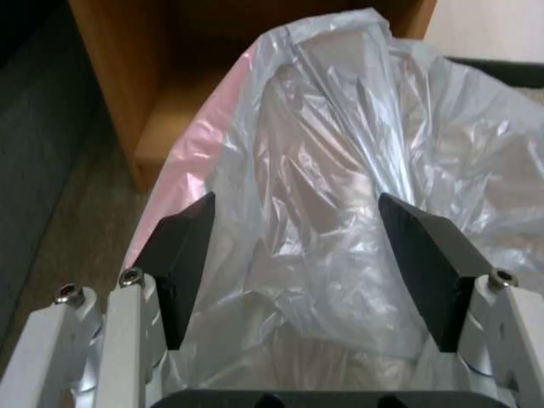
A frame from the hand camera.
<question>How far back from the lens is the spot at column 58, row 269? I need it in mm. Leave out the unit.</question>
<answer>402</answer>
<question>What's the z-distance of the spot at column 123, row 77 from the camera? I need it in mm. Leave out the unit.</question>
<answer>390</answer>
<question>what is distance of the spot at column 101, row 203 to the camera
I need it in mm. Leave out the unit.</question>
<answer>457</answer>
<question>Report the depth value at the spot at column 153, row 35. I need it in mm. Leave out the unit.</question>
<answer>476</answer>
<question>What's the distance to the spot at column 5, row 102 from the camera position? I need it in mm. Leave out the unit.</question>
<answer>347</answer>
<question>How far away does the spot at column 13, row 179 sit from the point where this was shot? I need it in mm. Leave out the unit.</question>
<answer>361</answer>
